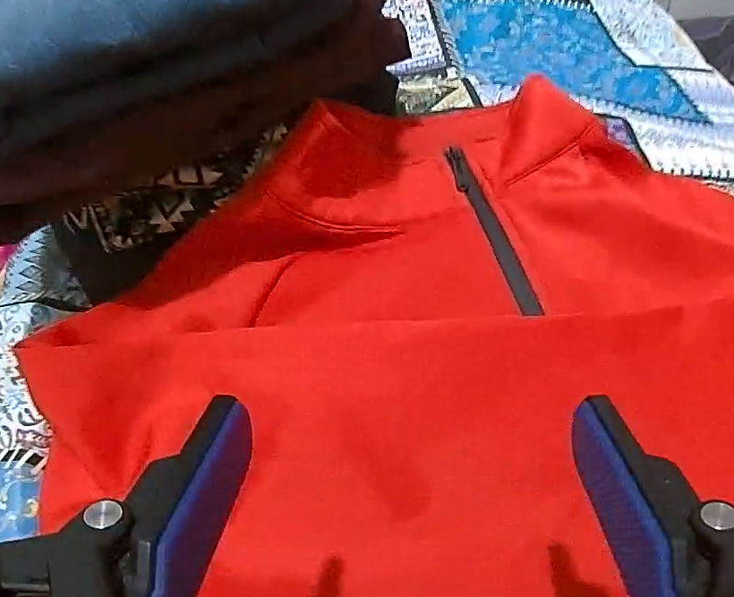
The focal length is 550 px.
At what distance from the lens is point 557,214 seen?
0.291 meters

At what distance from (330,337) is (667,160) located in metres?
0.301

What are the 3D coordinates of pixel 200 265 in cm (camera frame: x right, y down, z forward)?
(-9.9, -1.9, 31.5)

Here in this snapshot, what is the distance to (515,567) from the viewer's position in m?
0.180

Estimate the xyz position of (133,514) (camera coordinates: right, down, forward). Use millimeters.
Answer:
(-38, 35, 78)

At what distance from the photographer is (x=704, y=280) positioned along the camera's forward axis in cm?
25.8

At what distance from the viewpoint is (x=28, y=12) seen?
0.200 meters

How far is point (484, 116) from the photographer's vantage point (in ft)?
1.176

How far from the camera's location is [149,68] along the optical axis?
0.230 m

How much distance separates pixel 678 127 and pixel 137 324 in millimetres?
457

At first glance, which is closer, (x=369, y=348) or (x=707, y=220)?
(x=369, y=348)

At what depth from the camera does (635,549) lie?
7.4 cm

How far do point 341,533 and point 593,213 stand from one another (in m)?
0.212

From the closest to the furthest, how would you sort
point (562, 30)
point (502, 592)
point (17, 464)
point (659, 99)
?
point (502, 592) → point (17, 464) → point (659, 99) → point (562, 30)

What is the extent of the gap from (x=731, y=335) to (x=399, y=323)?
168 millimetres

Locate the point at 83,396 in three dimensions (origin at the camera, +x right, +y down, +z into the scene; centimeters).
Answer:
(-14.4, 5.1, 25.0)

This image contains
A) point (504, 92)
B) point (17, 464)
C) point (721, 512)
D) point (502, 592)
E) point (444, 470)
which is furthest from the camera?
point (504, 92)

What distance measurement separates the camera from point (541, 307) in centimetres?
26.7

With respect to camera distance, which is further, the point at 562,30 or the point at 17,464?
the point at 562,30

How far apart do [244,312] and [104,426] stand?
0.098 metres

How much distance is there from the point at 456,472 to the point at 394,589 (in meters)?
0.056

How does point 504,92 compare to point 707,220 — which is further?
point 504,92

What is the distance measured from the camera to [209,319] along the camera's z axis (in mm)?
289
